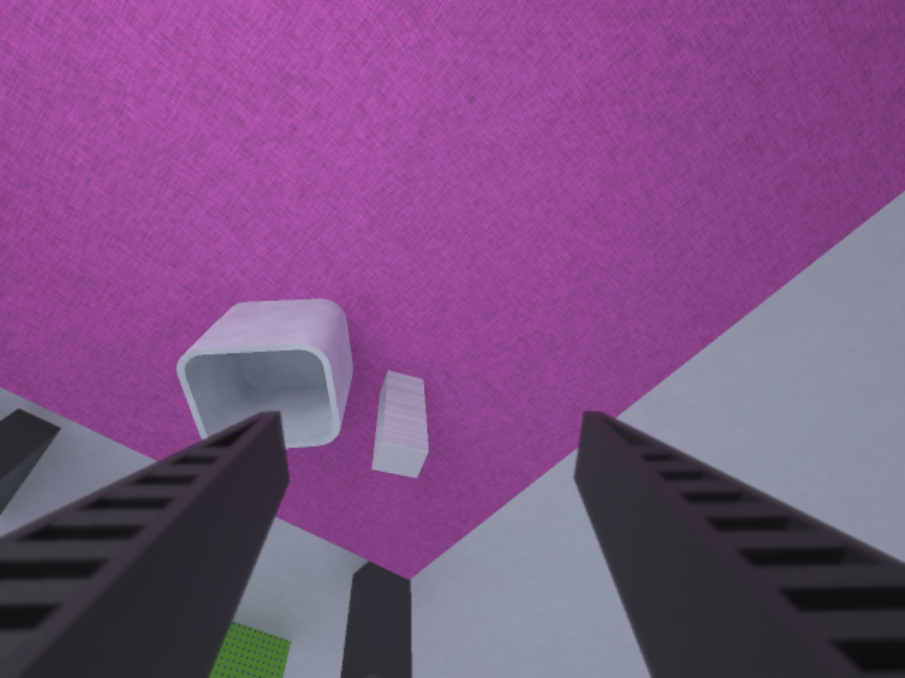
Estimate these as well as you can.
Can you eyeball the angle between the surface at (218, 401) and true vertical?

0°.

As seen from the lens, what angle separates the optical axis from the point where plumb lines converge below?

27°.

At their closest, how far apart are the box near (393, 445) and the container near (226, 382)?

4.0 cm.

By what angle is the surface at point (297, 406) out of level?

90°.

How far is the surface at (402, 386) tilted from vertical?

0°.

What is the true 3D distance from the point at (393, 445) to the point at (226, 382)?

20.2 cm.

